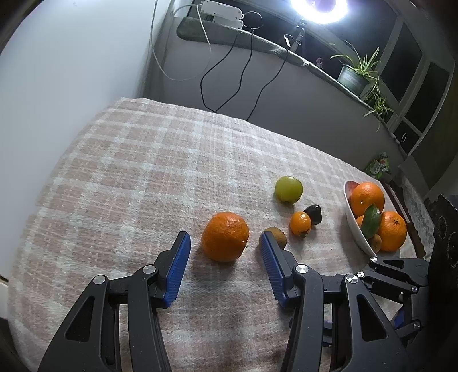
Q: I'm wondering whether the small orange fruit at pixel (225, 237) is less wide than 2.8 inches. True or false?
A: true
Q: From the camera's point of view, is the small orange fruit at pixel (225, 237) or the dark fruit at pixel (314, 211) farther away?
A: Farther: the dark fruit
